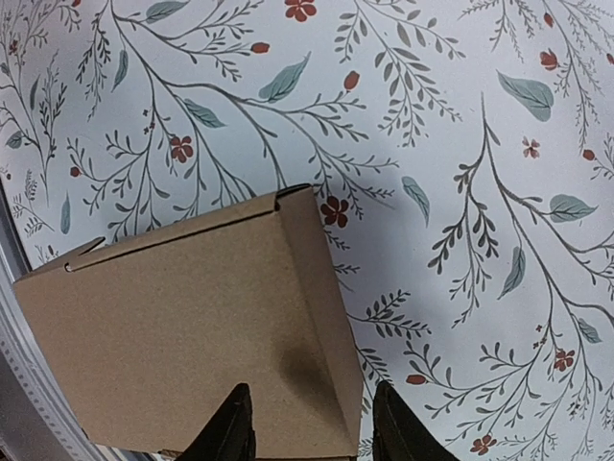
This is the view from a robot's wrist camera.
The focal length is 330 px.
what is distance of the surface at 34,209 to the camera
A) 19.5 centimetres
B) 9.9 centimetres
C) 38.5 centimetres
A) 19.5 centimetres
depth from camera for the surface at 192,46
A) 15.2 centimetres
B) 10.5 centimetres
A) 15.2 centimetres
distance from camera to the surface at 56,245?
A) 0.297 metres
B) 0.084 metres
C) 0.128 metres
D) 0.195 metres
D) 0.195 metres
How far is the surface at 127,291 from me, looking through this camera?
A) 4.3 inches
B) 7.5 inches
A) 4.3 inches
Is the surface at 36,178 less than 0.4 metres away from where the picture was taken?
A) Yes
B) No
A) Yes
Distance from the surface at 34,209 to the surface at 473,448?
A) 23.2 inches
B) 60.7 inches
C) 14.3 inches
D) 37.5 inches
C) 14.3 inches
